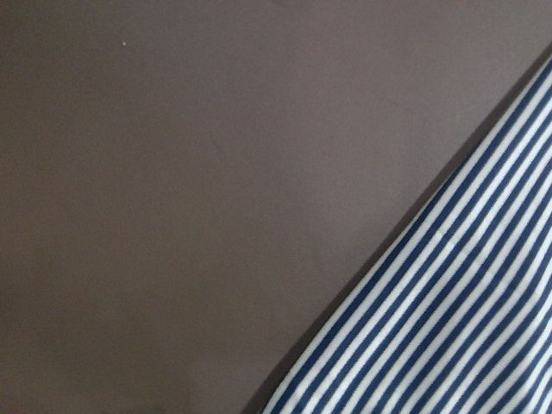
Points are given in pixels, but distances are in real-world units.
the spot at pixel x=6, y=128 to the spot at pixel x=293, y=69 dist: 12cm
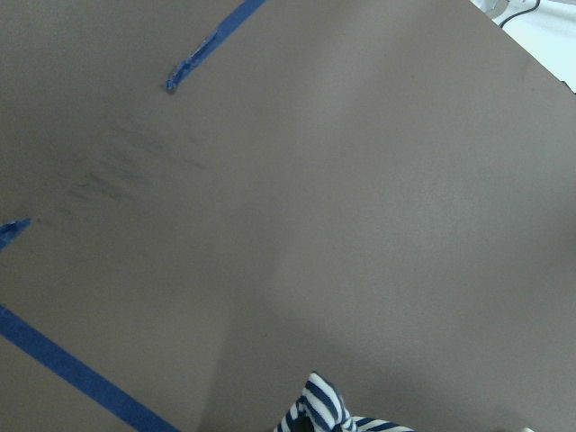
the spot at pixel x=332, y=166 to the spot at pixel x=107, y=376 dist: 18cm
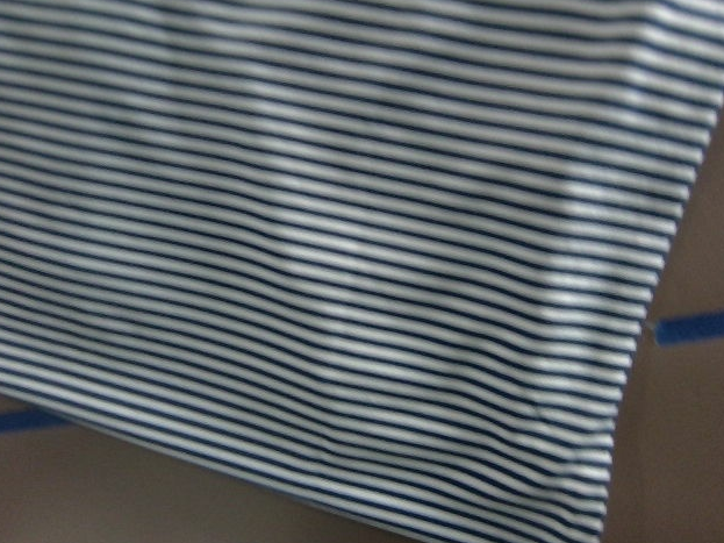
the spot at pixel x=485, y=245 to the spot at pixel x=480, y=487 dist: 11cm
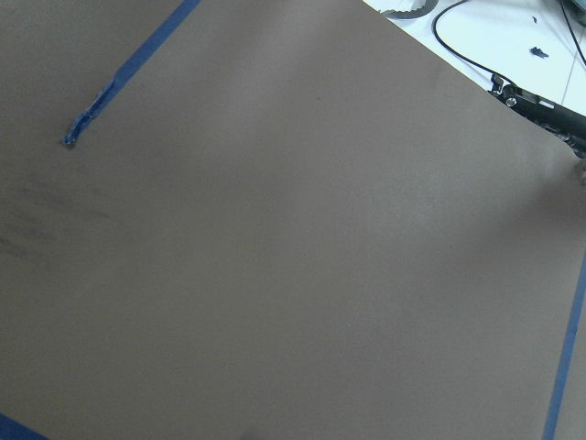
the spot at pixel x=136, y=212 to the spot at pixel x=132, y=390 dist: 11cm
